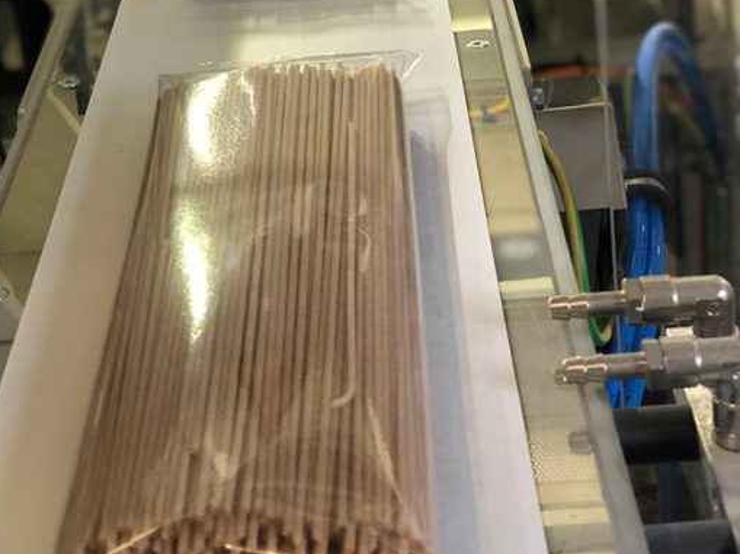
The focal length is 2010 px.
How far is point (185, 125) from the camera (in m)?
0.63
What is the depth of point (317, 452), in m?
0.51
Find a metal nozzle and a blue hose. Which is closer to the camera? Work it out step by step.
Metal nozzle: at (602, 368), depth ≈ 55.4 cm
Blue hose: at (650, 163), depth ≈ 79.4 cm
Depths: 55.4 < 79.4
Closer: metal nozzle
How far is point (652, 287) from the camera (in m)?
0.56
